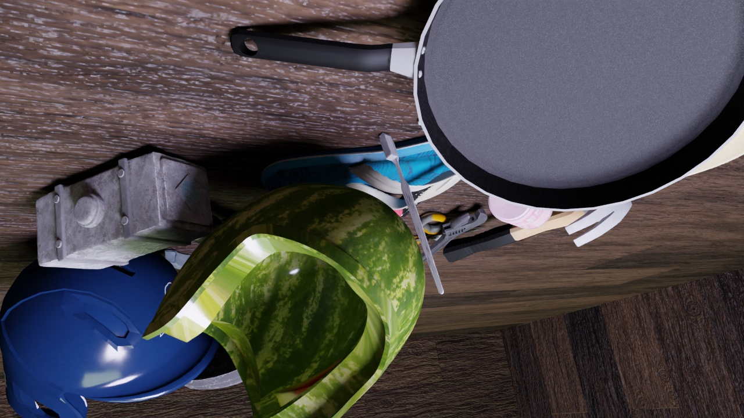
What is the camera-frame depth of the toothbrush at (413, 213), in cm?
51.4
